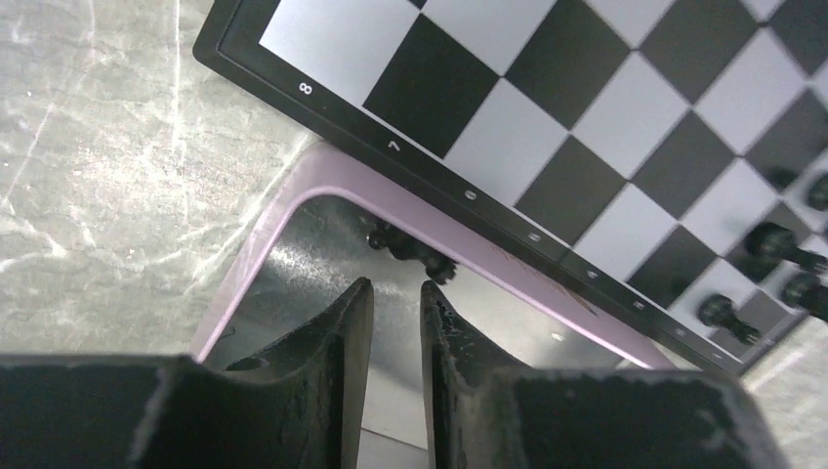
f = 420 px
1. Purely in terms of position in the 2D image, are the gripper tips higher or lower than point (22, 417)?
higher
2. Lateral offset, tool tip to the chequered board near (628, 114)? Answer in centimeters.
7.9 centimeters to the right
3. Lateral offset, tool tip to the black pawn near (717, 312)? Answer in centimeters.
14.0 centimeters to the right
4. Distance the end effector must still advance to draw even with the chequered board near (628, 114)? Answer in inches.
1.7 inches
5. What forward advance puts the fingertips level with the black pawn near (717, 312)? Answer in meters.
0.012 meters
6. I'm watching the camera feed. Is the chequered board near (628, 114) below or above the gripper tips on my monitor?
above
